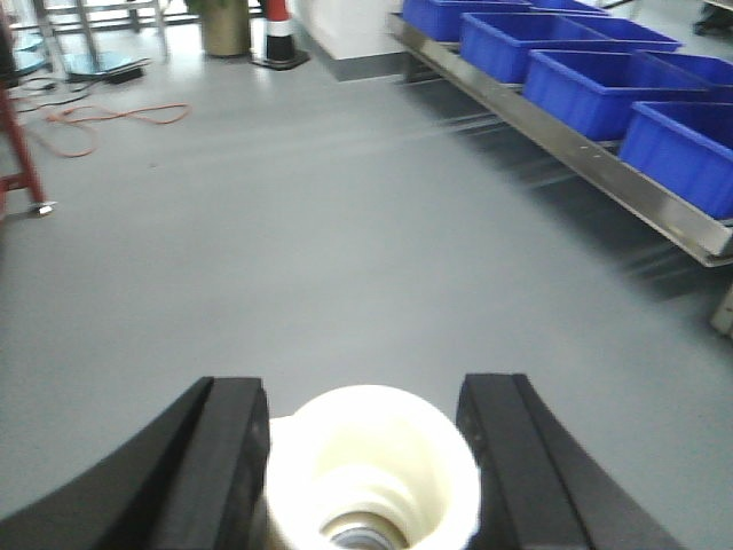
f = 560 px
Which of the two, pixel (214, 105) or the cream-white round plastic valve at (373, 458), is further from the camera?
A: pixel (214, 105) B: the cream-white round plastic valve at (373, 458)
A
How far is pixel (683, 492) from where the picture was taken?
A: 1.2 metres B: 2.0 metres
A
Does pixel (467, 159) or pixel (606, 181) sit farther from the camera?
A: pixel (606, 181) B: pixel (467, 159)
B
